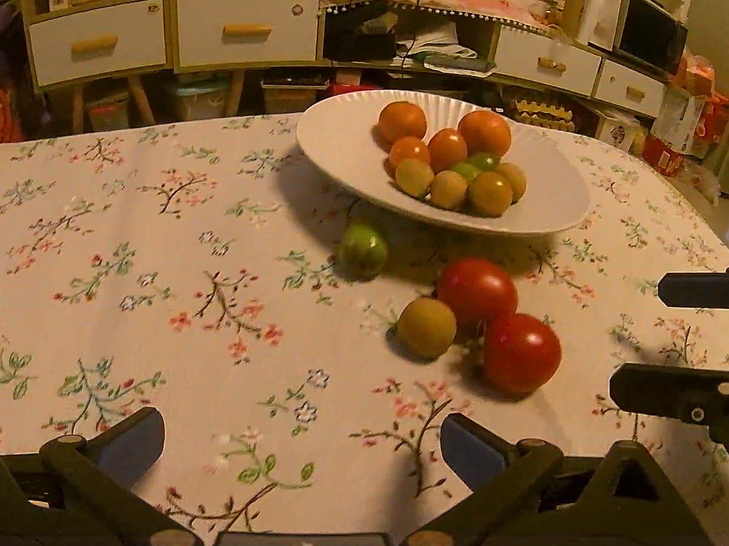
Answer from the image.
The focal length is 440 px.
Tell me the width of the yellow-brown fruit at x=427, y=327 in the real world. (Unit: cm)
Roughly 2.7 cm
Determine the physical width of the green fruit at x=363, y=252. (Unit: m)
Roughly 0.026 m
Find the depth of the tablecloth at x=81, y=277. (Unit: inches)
Roughly 8.7 in
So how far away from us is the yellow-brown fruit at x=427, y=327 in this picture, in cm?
Roughly 18.9 cm
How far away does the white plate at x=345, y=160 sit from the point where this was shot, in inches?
Roughly 11.1 in
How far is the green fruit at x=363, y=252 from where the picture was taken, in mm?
Roughly 222 mm
